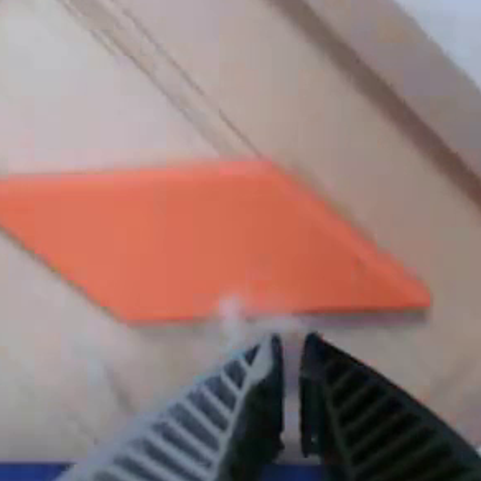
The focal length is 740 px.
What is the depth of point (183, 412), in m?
0.105
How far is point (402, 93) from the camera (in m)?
0.121
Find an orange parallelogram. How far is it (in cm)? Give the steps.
Position in the image: (195, 239)
Edges: (190, 162), (197, 319)
Size in the image = sqrt((197 - 190)**2 + (319 - 162)**2) = 157 px
Real size ~ 2.8 cm
Distance from the camera = focal length * real size / size in the image = 740 * 2.8 / 157 = 13.2 cm
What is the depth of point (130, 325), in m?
0.131
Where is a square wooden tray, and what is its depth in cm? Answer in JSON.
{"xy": [457, 147], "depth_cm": 12.3}
